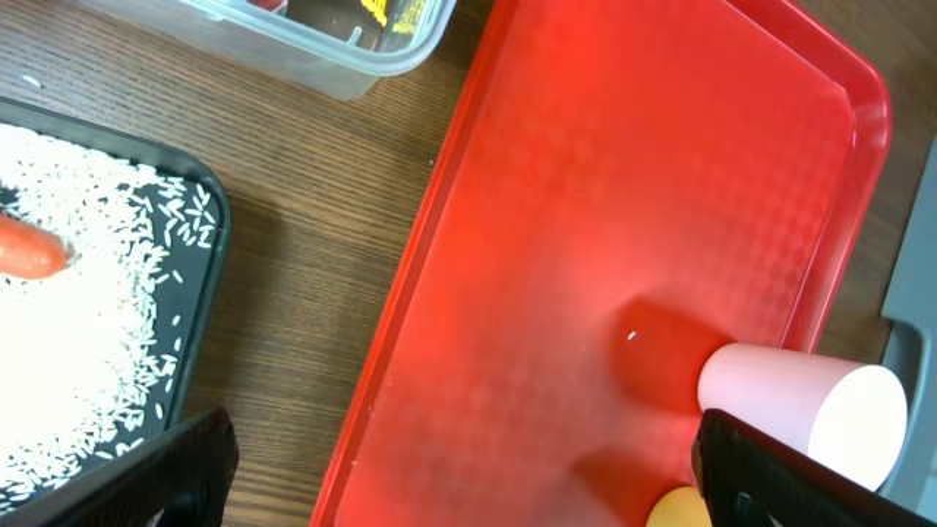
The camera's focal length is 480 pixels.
Which direction, left or right in the image, do you nudge the carrot located at x=34, y=256 to move it farther from the cup located at x=824, y=403? Return JSON.
=> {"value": "left"}
After a horizontal flip of the image, would the carrot located at x=34, y=256 sit on the left side of the cup located at x=824, y=403? Return JSON.
=> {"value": "no"}
Say someone nudges the black tray located at x=183, y=299 straight away from the middle of the picture. Would it slide left or right? Return JSON.
=> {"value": "left"}
